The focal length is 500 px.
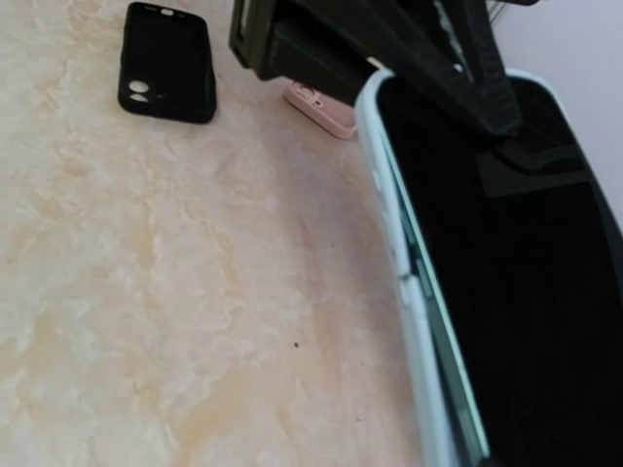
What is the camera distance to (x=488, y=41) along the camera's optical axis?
0.477 ft

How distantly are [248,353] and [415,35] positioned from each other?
197mm

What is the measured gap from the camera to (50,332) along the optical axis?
0.230 meters

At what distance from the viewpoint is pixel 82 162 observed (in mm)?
300

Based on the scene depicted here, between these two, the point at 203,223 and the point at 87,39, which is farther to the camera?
the point at 87,39

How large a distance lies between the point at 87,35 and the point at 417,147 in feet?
1.168

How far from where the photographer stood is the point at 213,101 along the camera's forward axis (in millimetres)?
376

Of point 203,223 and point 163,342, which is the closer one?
point 163,342

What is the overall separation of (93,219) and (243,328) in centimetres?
11.0

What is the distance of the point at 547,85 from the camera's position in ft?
0.506

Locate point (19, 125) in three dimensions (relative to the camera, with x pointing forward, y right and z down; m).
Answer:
(0.295, -0.189, -0.072)

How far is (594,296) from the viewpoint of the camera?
137mm

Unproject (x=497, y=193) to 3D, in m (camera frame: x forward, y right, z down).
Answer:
(0.134, 0.054, -0.011)

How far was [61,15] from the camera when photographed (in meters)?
0.381

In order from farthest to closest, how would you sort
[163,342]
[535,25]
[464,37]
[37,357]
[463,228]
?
[535,25] → [163,342] → [37,357] → [464,37] → [463,228]

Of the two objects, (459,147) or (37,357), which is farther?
(37,357)

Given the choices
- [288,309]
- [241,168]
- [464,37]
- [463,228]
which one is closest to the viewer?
[463,228]

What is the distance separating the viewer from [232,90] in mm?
413

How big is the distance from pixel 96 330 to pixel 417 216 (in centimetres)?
18.9

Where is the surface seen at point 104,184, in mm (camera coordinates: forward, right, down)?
(299, -127, -31)

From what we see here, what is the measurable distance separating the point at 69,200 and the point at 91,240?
0.102ft

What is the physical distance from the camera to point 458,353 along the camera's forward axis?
0.392 feet

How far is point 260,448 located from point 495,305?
16.3 cm
